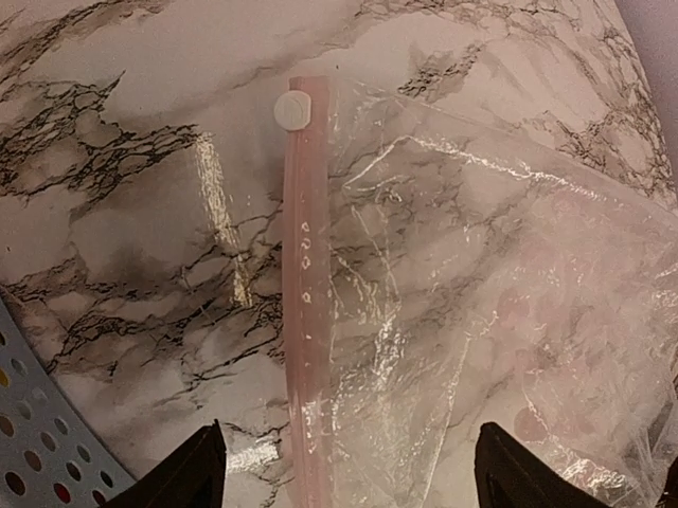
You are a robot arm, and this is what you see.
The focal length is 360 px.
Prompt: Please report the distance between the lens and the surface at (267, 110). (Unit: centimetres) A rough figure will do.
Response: approx. 16 cm

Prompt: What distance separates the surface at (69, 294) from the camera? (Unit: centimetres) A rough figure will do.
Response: approx. 13 cm

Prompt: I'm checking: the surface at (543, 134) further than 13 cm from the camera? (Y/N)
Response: Y

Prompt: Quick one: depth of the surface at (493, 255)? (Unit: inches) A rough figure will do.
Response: approx. 8 in

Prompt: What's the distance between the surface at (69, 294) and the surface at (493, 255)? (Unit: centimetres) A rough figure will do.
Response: approx. 23 cm

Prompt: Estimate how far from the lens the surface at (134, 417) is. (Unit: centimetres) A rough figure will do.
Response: approx. 14 cm

